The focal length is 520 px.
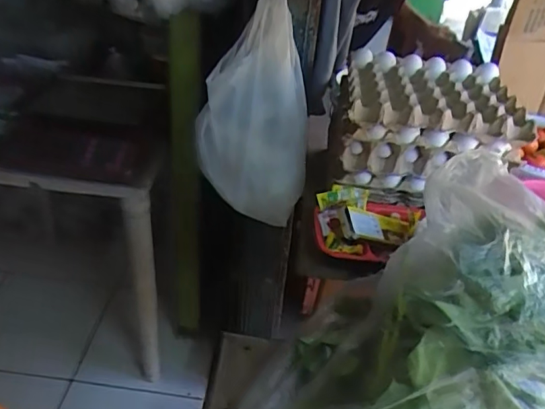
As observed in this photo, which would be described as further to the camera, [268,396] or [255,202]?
[255,202]

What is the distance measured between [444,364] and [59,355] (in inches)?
53.92

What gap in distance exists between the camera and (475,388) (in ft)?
1.745

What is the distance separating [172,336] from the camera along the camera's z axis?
163.9 centimetres

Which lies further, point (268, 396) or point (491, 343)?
point (268, 396)

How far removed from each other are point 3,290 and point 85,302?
320mm

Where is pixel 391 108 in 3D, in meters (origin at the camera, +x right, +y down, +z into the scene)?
(0.193, -0.156, 0.840)

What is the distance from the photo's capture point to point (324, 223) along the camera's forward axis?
2.873 ft

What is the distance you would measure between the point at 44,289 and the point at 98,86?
77.8 cm

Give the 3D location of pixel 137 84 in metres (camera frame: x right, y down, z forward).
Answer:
(-0.351, -0.312, 1.324)

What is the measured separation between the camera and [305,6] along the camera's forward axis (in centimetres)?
98.1

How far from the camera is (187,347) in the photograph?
1.607m

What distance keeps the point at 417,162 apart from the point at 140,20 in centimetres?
66.0

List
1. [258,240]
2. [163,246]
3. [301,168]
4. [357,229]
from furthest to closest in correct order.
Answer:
[163,246] > [258,240] > [301,168] > [357,229]

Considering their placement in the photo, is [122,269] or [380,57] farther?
[122,269]

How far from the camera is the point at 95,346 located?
151.1 cm

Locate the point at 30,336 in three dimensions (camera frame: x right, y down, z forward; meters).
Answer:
(-0.765, 0.418, 1.624)

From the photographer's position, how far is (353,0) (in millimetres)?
1416

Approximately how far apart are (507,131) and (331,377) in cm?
47.7

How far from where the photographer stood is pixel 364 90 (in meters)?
0.910

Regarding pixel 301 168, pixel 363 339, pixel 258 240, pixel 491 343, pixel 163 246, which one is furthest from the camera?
pixel 163 246

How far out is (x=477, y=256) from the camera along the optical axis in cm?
53.4

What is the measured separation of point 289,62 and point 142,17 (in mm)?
369
